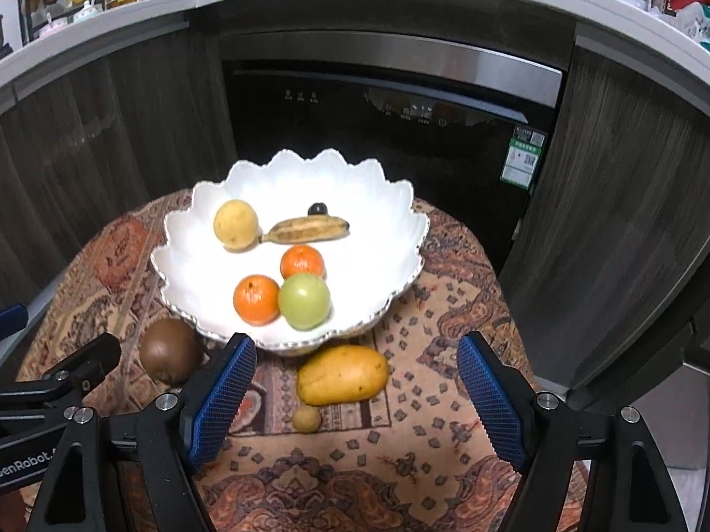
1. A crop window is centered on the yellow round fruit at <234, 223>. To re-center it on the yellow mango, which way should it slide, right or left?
right
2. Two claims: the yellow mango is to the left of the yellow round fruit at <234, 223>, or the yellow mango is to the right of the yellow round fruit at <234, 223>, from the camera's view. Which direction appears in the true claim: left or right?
right
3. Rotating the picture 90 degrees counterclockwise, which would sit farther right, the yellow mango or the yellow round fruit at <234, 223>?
the yellow mango
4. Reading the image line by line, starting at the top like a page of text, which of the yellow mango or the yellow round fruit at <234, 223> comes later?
the yellow mango
